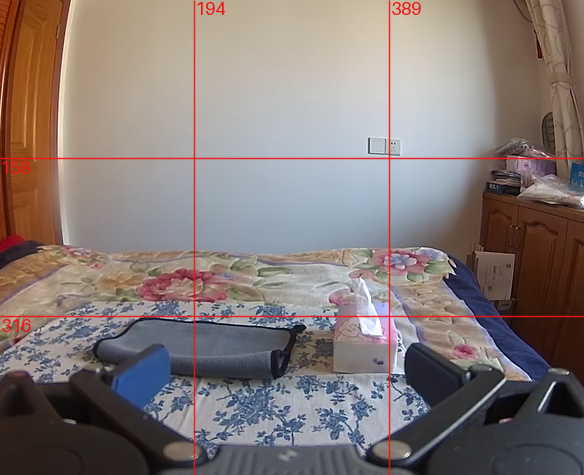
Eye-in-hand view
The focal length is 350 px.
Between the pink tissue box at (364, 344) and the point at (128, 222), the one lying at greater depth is the point at (128, 222).
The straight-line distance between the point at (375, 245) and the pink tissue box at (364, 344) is 1.44 metres.
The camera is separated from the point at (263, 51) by 1.69 metres.
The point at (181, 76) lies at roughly 1.74 metres from the camera.
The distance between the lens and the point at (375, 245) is 1.85 metres.
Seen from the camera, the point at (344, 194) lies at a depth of 1.82 metres.
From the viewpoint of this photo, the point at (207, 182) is 1.85 metres away.
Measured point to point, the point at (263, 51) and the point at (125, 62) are 0.81 metres apart.
